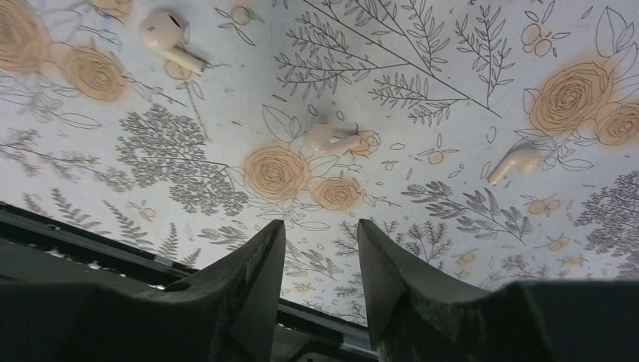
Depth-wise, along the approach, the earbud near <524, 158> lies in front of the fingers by 52 mm.
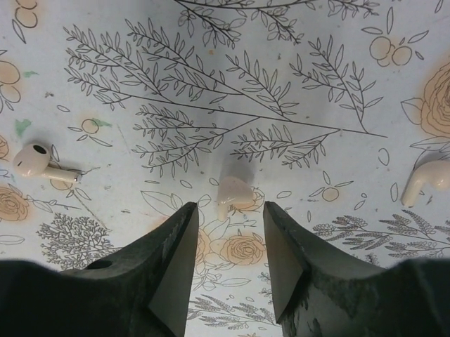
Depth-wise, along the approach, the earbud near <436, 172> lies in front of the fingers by 14 mm.
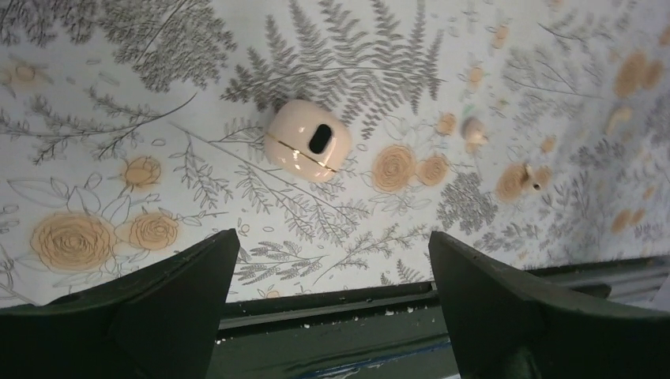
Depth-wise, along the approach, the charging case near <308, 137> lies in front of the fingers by 75 mm.
